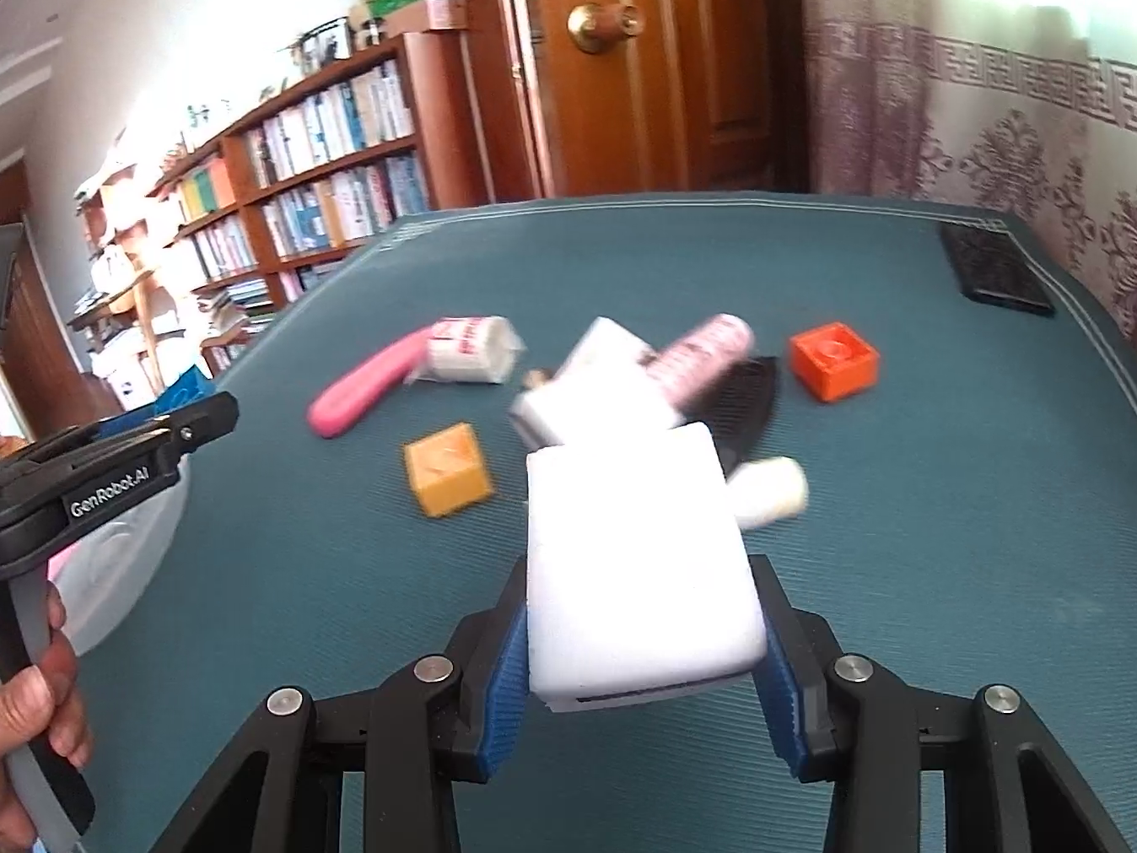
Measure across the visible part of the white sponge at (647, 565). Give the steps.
Actual size: about 4.4 cm
Edge pixels: (528, 585), (744, 550)
Size in pixels = sqrt((744 - 528)^2 + (585 - 550)^2) = 219 px
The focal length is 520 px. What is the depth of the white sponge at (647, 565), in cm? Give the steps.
Distance = focal length * actual size / size in pixels = 520 * 4.4 / 219 = 10.4 cm
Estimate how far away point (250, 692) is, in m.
0.15
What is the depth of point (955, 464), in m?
0.20
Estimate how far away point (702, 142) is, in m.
0.71
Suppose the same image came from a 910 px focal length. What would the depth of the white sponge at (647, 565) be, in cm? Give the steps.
Distance = focal length * actual size / size in pixels = 910 * 4.4 / 219 = 18.3 cm
